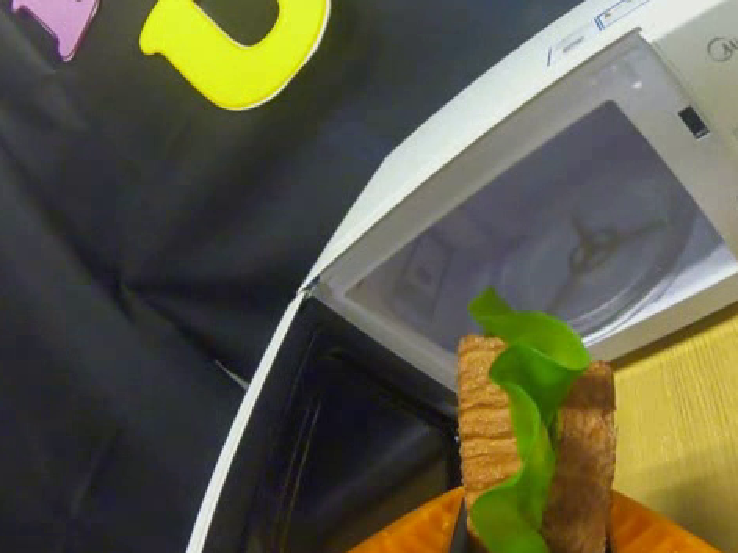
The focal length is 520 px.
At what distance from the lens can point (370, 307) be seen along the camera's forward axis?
0.381 m

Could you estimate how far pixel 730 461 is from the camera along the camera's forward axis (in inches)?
9.00

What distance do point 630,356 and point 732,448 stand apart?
140 mm

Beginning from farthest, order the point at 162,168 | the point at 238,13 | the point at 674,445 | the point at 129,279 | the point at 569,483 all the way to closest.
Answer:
the point at 129,279, the point at 162,168, the point at 238,13, the point at 674,445, the point at 569,483

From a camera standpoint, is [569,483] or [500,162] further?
[500,162]

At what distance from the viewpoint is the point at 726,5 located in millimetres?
157

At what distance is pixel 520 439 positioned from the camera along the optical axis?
4.06 inches

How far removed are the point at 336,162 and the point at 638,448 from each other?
21.73 inches

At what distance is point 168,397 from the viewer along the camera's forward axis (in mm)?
961

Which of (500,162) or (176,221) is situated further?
(176,221)

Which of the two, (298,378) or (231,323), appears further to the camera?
(231,323)

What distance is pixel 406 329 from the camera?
1.280 ft

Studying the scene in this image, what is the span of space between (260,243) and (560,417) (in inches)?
29.28

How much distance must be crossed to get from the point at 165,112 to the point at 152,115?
0.030 meters

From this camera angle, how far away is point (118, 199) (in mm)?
860

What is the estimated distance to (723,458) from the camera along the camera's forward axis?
23.5cm

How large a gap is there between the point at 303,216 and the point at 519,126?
0.537 metres

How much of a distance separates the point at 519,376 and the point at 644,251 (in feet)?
0.965

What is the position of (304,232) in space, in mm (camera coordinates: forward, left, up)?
(771, 101, 75)

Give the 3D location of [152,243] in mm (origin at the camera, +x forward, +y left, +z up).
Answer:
(889, 414, 68)

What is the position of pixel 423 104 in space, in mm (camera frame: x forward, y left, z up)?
(594, -58, 244)

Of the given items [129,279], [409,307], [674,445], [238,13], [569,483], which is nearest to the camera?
[569,483]

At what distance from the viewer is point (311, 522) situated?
0.241m
